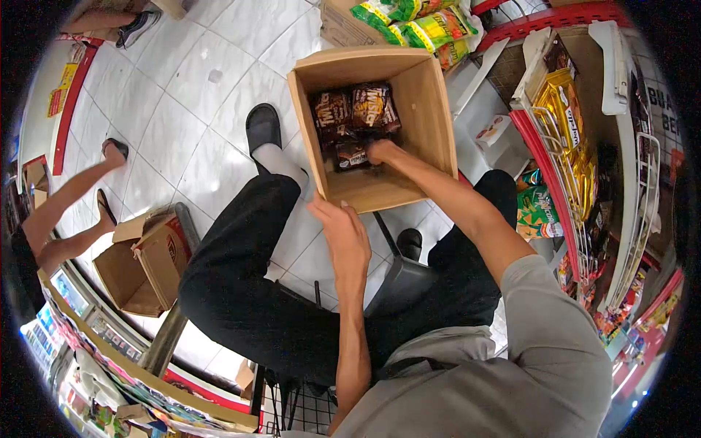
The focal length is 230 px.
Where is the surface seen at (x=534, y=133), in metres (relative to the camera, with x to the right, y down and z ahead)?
(0.321, -0.146, 0.267)

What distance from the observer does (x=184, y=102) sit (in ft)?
2.03

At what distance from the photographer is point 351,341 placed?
34.7 cm

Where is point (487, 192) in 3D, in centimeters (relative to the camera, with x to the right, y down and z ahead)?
(38.7, -6.9, 53.6)

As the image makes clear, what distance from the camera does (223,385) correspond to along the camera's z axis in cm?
124.0

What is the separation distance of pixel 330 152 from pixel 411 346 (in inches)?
24.30

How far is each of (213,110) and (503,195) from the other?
0.99 meters

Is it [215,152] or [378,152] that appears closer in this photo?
[378,152]

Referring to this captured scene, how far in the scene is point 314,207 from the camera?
15.70 inches

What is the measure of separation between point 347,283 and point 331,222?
0.358ft

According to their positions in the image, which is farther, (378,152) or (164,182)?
(164,182)

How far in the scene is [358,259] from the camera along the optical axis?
1.184 ft

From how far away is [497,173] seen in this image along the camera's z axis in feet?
1.72

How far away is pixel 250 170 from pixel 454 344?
809mm

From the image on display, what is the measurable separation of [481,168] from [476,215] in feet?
1.56

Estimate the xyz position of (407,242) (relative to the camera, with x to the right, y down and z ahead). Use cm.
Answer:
(25.0, 10.3, 91.9)

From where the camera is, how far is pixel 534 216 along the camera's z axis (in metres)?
0.65

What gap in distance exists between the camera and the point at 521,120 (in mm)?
266

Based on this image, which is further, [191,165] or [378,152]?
[191,165]

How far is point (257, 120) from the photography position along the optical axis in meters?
0.67

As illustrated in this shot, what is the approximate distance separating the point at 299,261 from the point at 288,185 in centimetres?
39.6
